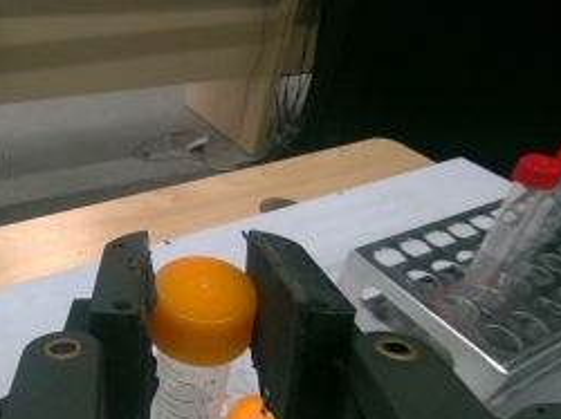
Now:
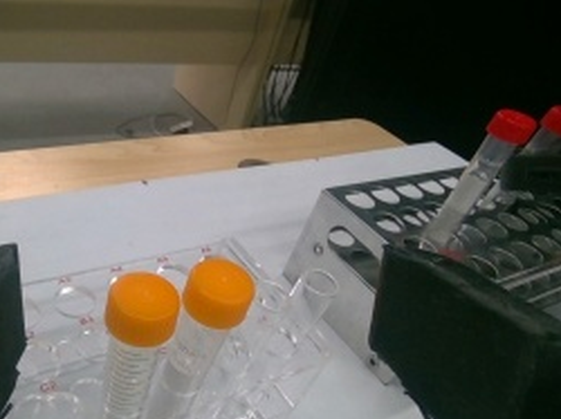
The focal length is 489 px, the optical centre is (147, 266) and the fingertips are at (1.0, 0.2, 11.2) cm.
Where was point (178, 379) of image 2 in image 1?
out of view
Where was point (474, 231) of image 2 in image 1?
[515, 281]
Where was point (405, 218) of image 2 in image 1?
[438, 269]
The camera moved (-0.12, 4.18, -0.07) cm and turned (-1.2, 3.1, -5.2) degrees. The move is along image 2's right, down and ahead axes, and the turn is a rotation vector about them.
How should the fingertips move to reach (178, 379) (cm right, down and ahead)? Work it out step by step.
In image 1: out of view, so can't triangulate
Depth by eye ~ 17.3 cm
Right of the camera = (x - centre x) * depth / focal length = (178 - 147) * 17.3 / 489 = 1.1 cm
Down from the camera = (y - centre y) * depth / focal length = (379 - 266) * 17.3 / 489 = 4.0 cm
From the fingertips = (right, down, depth) - fingertips = (1.1, 4.0, 17.3) - (1.0, 0.2, 11.2) = (0.1, 3.8, 6.1) cm
If I closed now, would that point be between the fingertips? no
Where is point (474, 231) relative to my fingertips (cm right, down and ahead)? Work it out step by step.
In image 1: (515, 281)
Lens distortion: small
Corrected for the turn = (515, 281) rotated by (1.2, -3.1, 5.2) degrees = (473, 301)
Parallax in y = 301 - 231 = 70 px
Pixels from centre = 301 - 266 = 35 px
Depth = (focal length * move down - pixels from centre * move ahead) / parallax = (489 * 4.18 - 35 * (-0.07)) / 70 = (2044.02 - (-2.45)) / 70 = 2046.47 / 70 = 29.2 cm
Right of the camera ~ 19.8 cm
Down from the camera ~ -2.1 cm
From the fingertips = (right, down, depth) - fingertips = (19.8, -2.1, 29.2) - (1.0, 0.2, 11.2) = (18.8, -2.3, 18.0) cm
If I closed now, would that point be between the fingertips? no
